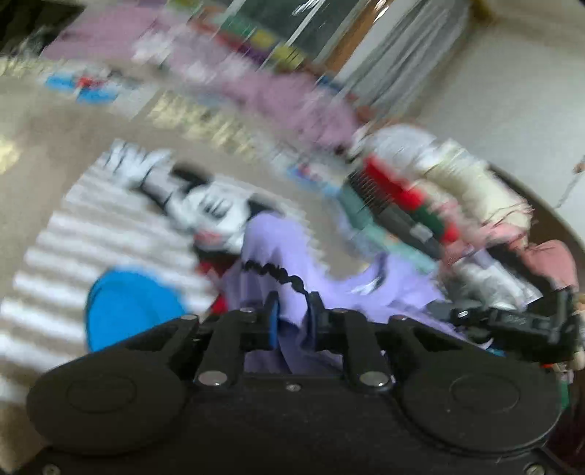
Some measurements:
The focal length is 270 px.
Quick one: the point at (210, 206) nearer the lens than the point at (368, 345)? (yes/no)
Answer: no
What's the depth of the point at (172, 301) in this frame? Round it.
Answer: 7 in
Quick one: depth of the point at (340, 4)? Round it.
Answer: 50 in
